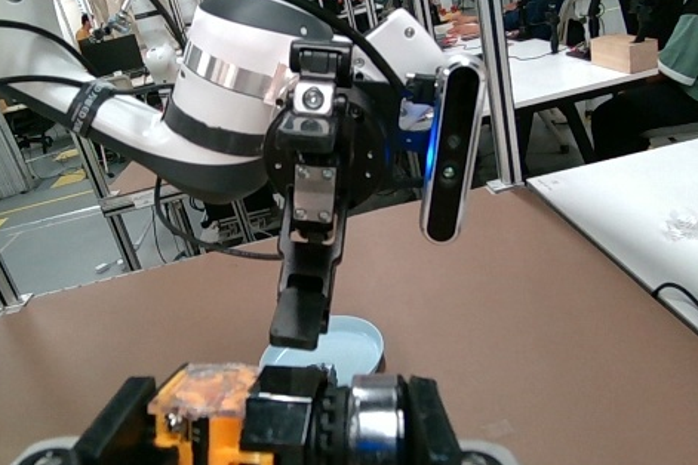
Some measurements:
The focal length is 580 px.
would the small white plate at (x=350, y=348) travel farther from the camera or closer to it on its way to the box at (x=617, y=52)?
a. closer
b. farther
b
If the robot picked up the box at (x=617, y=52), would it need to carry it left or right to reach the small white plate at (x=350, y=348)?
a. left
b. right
a
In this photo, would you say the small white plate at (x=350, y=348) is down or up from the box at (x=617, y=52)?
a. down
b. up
a
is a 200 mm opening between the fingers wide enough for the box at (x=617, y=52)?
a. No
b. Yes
b
